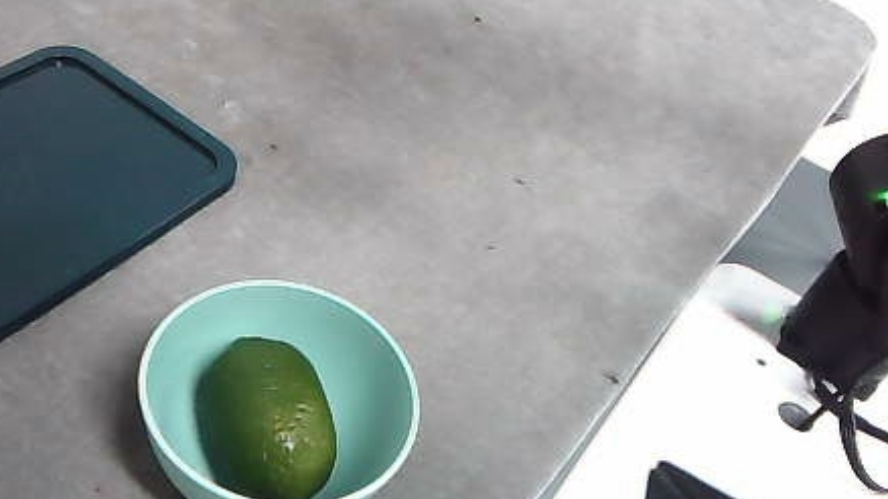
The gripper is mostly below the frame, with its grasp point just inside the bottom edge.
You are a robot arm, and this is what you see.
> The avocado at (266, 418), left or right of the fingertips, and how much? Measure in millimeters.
19 mm to the left, approximately.
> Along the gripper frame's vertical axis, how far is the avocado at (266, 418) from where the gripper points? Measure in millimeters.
Shift 124 mm down.
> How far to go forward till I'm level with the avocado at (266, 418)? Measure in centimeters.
About 23.8 cm.
